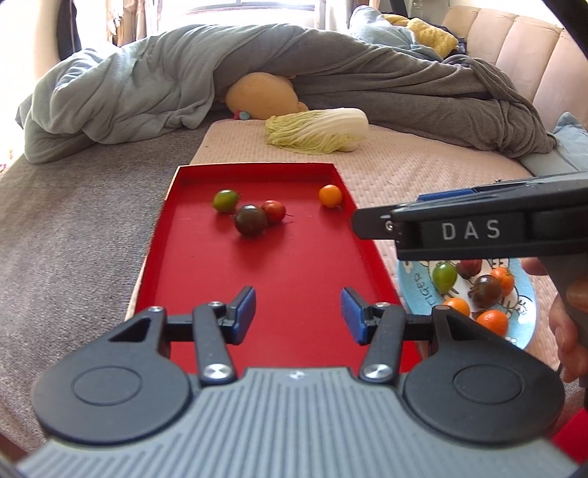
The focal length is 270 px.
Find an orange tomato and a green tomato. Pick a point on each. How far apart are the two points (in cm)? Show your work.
Orange tomato: pixel (330, 195), depth ≈ 36.8 cm
Green tomato: pixel (225, 200), depth ≈ 34.2 cm
Gap across the image ≈ 13.7 cm
Depth gap = 36.8 − 34.2 = 2.6 cm
Straight-line distance = √(gap across the image² + depth gap²) = √(13.7² + 2.6²) = 13.9 cm
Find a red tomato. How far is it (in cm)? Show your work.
Position in the image: (274, 211)
Edges: (269, 200), (280, 221)
Span in the image = √((280 − 269)² + (221 − 200)²) = 24 px
True span ≈ 2.9 cm
Depth = focal length × true span ÷ span in the image = 270 × 2.9 ÷ 24 = 32.6 cm
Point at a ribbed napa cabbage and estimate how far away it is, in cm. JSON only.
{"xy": [318, 131], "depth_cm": 48.7}
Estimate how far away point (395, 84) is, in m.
0.604
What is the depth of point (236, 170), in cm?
39.5
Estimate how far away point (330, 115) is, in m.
0.487
